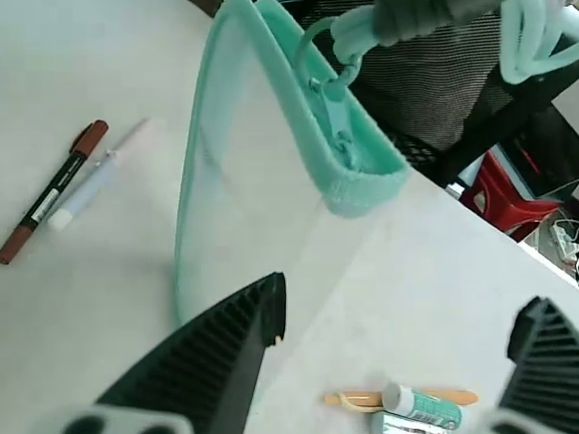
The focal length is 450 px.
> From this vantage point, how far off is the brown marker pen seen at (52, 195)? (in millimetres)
310
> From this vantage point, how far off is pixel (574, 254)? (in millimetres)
2024
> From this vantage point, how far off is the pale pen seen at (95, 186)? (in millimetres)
331
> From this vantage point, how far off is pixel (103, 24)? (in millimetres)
431
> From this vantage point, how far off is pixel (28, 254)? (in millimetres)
286
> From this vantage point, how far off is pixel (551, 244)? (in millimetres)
2044
